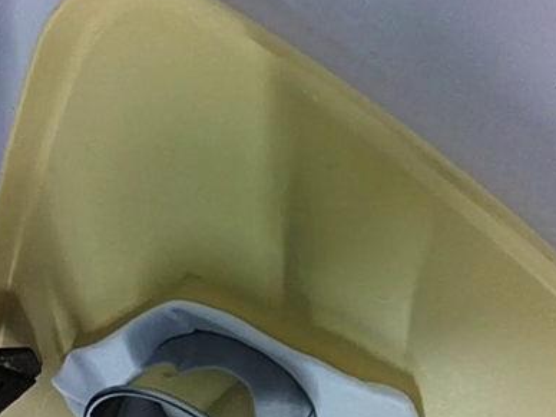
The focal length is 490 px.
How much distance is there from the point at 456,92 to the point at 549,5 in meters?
0.028

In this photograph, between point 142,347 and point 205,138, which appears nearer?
point 205,138

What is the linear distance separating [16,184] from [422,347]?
0.447 ft

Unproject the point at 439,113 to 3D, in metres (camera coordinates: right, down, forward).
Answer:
(0.034, -0.021, 0.100)

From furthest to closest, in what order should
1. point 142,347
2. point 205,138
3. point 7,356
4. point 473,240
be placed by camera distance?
1. point 7,356
2. point 142,347
3. point 205,138
4. point 473,240

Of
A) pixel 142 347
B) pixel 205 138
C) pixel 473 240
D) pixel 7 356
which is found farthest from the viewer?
pixel 7 356

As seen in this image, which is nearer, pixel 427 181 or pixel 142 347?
pixel 427 181

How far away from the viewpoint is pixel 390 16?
0.099 metres

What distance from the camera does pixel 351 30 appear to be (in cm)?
10.3

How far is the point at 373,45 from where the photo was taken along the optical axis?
4.01 inches

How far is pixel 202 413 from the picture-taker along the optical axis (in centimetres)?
10.4

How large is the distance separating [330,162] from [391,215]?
0.018 metres

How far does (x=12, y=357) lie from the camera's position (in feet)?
0.541

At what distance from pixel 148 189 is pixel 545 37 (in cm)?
10.6

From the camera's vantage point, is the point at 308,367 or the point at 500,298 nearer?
the point at 500,298

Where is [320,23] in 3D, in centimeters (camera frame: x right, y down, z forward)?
(0.9, -4.1, 10.5)

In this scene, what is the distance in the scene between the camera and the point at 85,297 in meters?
0.159

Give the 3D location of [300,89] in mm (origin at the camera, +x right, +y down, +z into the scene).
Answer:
(5, -27, 110)

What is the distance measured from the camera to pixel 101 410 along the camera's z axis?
0.394ft

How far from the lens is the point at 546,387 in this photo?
0.340ft

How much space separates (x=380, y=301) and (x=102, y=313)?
0.095m

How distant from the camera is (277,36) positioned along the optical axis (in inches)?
4.31

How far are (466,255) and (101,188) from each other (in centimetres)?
10.3
